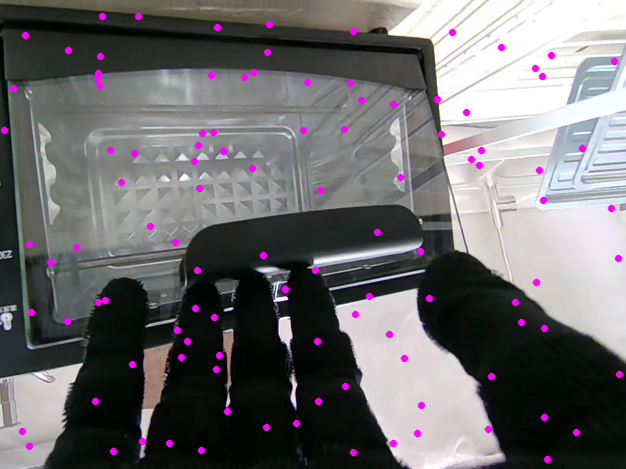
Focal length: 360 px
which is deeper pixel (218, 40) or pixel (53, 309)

pixel (218, 40)

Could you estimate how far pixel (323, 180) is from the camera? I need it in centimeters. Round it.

24

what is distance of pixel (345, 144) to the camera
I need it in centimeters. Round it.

24

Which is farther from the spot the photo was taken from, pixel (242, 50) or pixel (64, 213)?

pixel (242, 50)

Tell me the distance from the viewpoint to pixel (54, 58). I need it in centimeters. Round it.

16

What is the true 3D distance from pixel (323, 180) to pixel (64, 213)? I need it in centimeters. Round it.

15

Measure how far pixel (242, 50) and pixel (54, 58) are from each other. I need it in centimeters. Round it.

10

